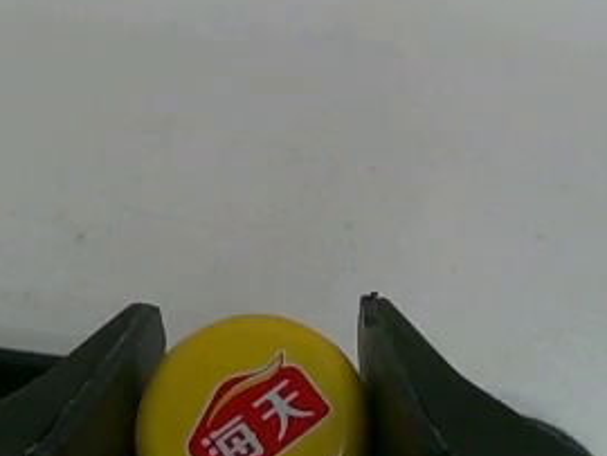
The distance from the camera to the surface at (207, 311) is 14.3 inches.
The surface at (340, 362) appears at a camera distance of 4.9 inches.
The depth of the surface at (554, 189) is 15.0 inches.
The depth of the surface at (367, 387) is 4.9 inches.
